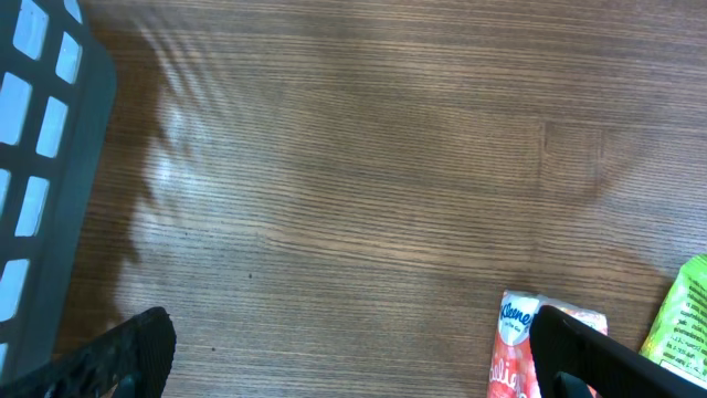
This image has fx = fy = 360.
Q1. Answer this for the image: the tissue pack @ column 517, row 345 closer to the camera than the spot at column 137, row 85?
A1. yes

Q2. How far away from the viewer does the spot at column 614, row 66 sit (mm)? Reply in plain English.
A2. The range from the camera to the spot at column 614, row 66 is 230 mm.

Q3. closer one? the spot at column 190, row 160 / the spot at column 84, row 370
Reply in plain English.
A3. Out of the spot at column 190, row 160 and the spot at column 84, row 370, closest to the camera is the spot at column 84, row 370.

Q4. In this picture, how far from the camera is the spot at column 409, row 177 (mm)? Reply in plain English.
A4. The spot at column 409, row 177 sits 217 mm from the camera.

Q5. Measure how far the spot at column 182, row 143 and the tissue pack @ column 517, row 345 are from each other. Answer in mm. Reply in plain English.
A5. The straight-line distance between the spot at column 182, row 143 and the tissue pack @ column 517, row 345 is 217 mm.

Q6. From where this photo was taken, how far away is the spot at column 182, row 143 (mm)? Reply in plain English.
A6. The camera's distance to the spot at column 182, row 143 comes out to 218 mm.

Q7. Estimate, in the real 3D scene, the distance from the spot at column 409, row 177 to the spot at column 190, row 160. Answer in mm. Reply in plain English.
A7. The spot at column 190, row 160 lies at a distance from the spot at column 409, row 177 of about 133 mm.

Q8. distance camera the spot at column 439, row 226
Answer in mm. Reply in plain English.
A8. As far as I can tell, the spot at column 439, row 226 is 213 mm from the camera.

